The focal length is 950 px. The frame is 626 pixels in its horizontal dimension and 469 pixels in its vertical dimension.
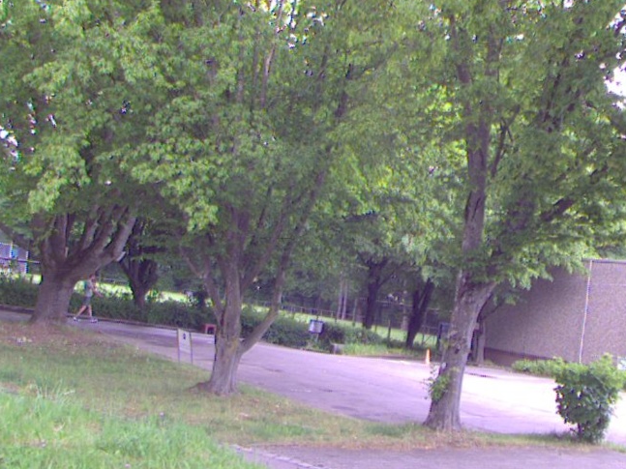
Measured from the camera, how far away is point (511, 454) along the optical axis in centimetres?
1394

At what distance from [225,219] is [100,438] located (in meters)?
8.59

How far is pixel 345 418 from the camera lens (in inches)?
625

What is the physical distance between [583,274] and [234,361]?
2214 centimetres

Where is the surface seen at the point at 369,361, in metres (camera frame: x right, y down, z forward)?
(1.93, 4.14, 32.02)

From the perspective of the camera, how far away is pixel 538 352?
123ft

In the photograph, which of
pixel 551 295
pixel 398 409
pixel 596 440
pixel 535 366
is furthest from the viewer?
pixel 551 295

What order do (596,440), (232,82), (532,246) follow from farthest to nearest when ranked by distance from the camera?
(596,440) → (532,246) → (232,82)

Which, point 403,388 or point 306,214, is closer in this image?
point 306,214

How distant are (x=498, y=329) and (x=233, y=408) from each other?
84.7 feet

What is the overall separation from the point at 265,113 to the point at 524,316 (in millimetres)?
23914

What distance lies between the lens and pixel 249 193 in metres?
16.9

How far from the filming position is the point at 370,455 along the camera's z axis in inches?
489

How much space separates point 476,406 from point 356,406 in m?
4.11

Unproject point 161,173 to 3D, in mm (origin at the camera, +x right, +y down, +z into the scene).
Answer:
(-2040, -779, 13320)

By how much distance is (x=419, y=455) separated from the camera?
13074 millimetres

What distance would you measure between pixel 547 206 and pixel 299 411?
5398 mm

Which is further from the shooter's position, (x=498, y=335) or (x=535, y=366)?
(x=498, y=335)

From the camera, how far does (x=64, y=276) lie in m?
25.2

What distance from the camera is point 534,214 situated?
14.0 metres

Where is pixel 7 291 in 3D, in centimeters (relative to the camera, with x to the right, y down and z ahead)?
(-1172, 218, 3785)

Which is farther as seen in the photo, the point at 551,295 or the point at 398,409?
the point at 551,295

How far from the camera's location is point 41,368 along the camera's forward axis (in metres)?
17.8
